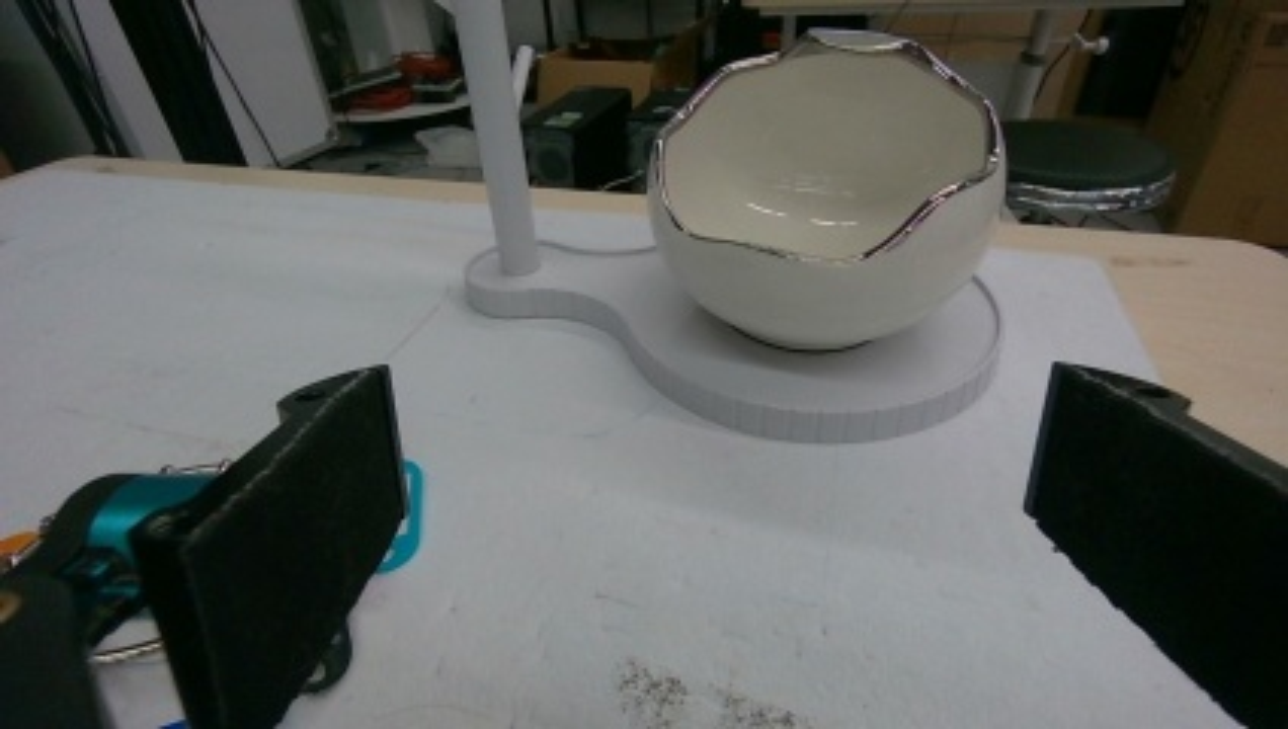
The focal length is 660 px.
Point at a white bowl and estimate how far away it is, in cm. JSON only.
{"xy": [830, 165], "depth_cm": 29.5}
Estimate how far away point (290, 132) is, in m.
2.077
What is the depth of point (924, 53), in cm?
24.5
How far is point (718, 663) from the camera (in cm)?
17.9
